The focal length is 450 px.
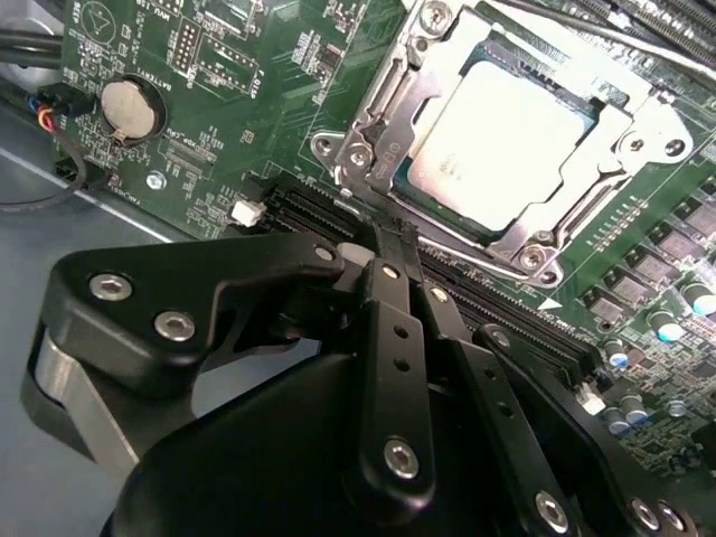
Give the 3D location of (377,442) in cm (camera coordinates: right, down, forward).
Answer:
(0.3, 2.5, 6.3)

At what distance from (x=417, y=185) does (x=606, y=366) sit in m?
0.107

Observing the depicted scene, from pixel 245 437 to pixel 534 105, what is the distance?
0.383 feet

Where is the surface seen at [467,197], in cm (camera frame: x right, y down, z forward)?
(3.6, -2.2, 14.5)

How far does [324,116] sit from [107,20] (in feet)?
0.257

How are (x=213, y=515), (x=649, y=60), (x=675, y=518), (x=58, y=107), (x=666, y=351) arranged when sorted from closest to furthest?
(x=213, y=515), (x=675, y=518), (x=649, y=60), (x=58, y=107), (x=666, y=351)

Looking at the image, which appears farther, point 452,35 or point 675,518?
point 452,35

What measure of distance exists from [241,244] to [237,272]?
0.010 metres

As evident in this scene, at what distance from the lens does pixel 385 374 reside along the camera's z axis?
0.255 feet

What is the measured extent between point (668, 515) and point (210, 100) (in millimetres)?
164

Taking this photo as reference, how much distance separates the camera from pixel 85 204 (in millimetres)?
171

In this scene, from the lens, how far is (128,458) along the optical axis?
0.061 metres

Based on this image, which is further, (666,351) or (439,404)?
(666,351)

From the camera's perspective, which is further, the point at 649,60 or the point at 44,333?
the point at 649,60

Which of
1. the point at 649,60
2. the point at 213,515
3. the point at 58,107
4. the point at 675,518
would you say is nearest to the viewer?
the point at 213,515

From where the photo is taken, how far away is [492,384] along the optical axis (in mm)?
90

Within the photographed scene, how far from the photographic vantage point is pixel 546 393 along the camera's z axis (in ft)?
0.337

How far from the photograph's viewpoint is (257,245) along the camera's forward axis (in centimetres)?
10.0

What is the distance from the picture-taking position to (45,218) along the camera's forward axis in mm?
157

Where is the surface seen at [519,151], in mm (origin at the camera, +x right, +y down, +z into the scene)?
(50, -35, 135)

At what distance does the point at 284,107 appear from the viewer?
0.149m

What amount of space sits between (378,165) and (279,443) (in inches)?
4.01

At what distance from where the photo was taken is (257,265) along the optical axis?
0.305ft
